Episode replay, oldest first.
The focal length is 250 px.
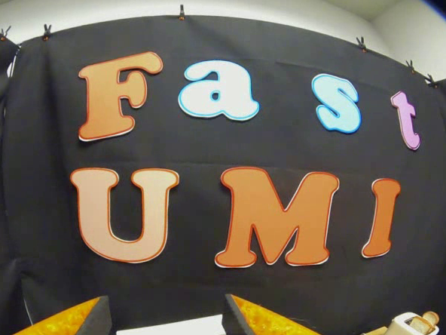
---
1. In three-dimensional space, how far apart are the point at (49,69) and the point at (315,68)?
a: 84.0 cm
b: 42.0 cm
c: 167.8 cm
a
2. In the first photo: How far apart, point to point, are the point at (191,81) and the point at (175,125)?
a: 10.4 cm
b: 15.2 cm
b
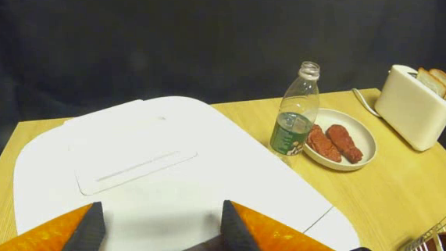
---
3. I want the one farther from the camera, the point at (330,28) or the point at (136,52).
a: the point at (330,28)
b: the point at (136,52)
a
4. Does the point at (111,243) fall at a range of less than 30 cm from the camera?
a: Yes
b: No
a
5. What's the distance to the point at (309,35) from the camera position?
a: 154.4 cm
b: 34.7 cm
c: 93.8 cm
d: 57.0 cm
d
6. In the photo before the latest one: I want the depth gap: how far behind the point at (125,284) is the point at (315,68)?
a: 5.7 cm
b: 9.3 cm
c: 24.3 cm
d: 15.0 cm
d
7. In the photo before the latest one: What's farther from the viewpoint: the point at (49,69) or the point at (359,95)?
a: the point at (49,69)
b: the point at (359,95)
b
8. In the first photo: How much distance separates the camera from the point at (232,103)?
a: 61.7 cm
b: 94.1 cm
a
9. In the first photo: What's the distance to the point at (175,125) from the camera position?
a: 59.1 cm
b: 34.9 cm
a
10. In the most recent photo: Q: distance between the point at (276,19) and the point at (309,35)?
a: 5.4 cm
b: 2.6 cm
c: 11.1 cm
c
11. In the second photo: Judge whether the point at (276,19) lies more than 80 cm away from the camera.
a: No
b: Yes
a
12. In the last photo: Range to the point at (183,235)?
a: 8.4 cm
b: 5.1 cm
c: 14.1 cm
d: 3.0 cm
c
